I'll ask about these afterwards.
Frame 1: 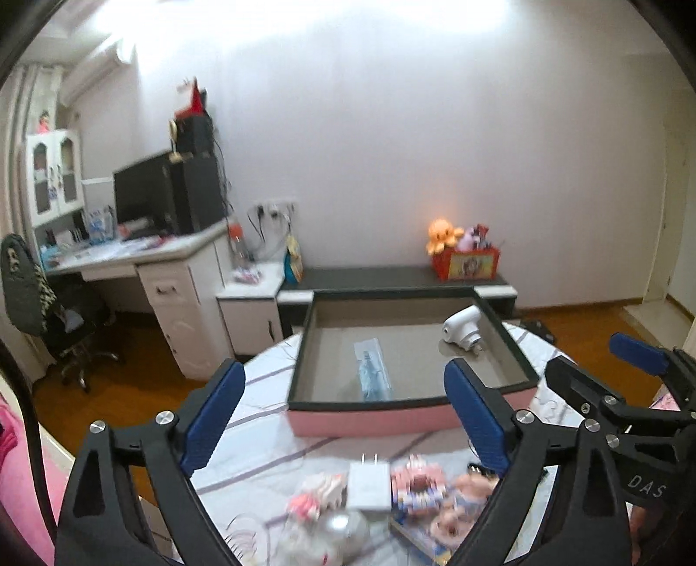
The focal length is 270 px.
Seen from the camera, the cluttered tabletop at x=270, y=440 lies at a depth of 9.5 inches.
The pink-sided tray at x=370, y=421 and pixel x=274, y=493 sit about 4.7 inches from each other.
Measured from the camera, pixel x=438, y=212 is 52.6 inches away.
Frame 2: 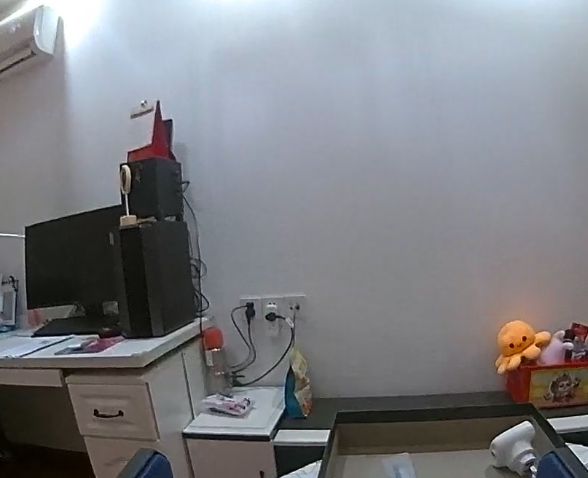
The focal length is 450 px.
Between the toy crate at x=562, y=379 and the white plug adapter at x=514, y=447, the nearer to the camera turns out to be the white plug adapter.
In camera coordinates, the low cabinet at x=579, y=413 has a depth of 44.3 inches.
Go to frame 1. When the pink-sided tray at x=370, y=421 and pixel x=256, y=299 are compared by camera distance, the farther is pixel x=256, y=299.
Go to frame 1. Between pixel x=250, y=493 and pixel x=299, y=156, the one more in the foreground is pixel x=250, y=493.
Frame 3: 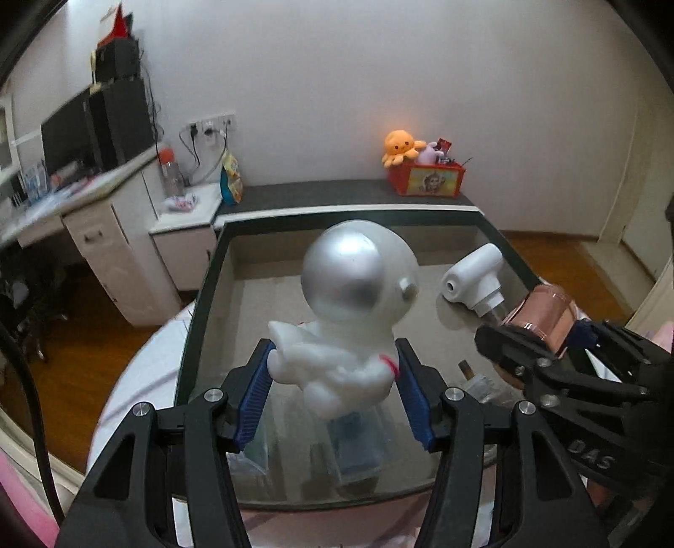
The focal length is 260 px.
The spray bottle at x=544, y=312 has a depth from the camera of 3.8 inches.
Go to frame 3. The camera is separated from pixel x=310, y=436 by 5.6 inches.
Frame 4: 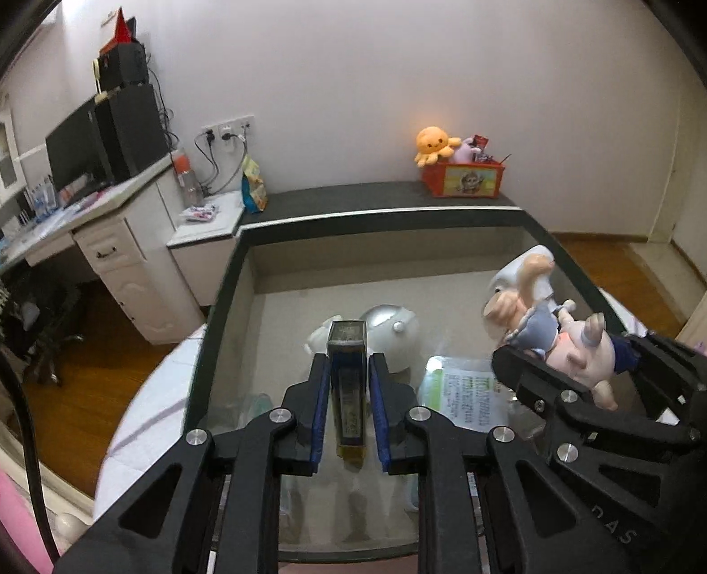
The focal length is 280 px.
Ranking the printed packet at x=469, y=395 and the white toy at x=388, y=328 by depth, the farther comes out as the white toy.
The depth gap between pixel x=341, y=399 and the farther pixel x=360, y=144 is 38.0 inches.
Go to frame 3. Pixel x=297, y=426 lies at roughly 5.8 inches from the camera.
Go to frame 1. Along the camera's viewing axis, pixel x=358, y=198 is 51.8 inches out.
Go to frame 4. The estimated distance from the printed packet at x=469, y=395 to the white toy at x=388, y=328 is 2.3 inches.
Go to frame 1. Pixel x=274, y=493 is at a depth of 7.3 inches.
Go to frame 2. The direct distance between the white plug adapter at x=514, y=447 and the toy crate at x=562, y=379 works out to 39.2 inches.
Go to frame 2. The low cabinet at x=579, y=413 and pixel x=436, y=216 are 32.2 inches apart.
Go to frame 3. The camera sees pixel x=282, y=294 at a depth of 9.4 inches.
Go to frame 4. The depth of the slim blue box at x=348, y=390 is 4.1 inches.
